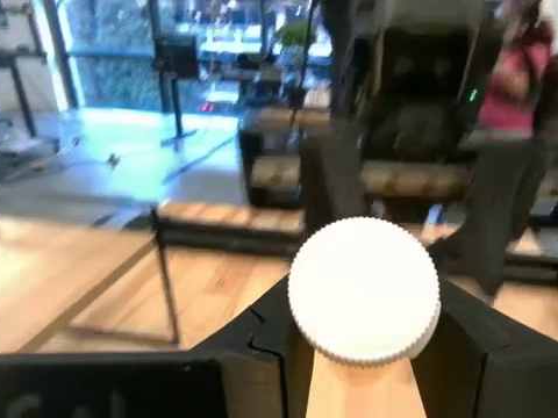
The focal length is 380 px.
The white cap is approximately 2.4 centimetres in width.
